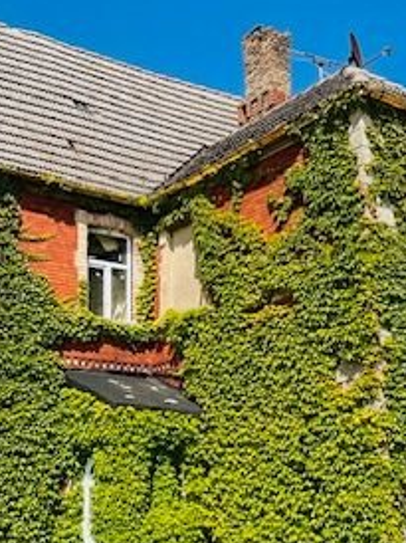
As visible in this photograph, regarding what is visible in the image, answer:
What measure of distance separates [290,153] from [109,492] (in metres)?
6.26

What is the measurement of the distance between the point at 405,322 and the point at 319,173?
276 cm

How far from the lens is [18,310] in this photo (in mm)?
15910

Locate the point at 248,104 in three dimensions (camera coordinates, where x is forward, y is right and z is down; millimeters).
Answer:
(22282, 1005, -3759)

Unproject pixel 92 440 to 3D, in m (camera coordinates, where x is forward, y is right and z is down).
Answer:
(15.33, -1.78, 2.72)

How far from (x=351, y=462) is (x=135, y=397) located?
3791mm

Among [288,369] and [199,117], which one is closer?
[288,369]

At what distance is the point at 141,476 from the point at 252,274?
12.3 feet

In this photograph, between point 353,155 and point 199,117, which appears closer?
point 353,155

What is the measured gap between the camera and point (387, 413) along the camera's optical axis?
13452 mm

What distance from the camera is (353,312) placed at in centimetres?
1410

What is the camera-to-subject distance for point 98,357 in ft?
54.7

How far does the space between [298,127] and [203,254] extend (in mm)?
2763

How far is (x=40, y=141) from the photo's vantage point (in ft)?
60.7

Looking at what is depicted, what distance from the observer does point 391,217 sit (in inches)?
578

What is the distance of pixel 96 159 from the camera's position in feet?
62.5

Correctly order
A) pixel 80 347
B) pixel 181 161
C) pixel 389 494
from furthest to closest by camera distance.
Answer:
1. pixel 181 161
2. pixel 80 347
3. pixel 389 494

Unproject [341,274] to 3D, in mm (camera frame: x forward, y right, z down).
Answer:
(14358, 2013, 54)

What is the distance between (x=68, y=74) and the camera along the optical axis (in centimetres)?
2158

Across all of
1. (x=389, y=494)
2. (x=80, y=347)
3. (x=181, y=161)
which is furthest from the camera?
(x=181, y=161)

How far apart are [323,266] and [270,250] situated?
1304mm

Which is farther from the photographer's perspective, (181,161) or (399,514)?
(181,161)

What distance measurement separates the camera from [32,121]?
19006 mm
